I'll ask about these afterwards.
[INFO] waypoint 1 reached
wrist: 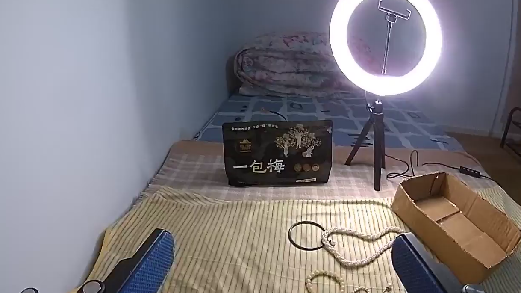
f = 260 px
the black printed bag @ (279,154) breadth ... 14 cm.
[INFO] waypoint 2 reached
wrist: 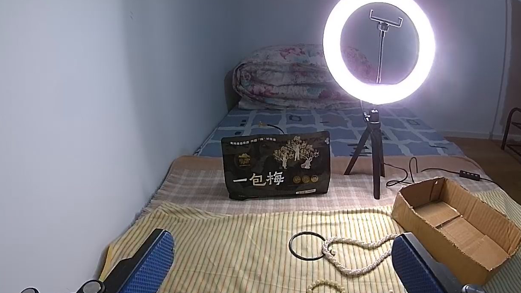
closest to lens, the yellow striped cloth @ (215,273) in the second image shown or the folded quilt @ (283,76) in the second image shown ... The yellow striped cloth.
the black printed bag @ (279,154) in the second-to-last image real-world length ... 24 cm.
